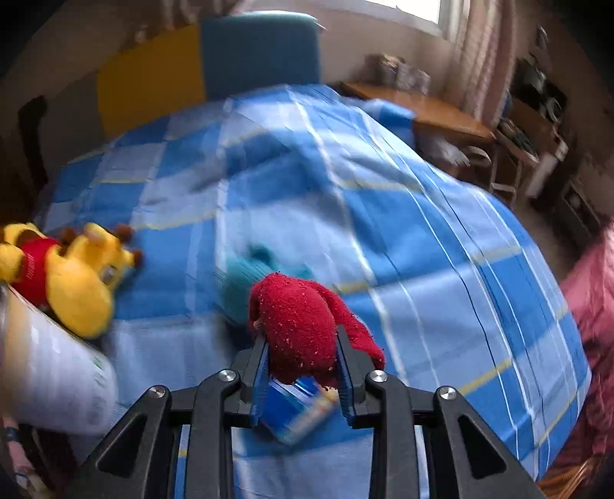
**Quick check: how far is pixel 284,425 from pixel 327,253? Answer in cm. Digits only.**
20.0

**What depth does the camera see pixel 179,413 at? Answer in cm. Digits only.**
6.4

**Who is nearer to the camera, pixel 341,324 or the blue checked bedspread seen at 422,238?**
pixel 341,324

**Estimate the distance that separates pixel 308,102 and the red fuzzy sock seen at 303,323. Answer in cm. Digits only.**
56.1

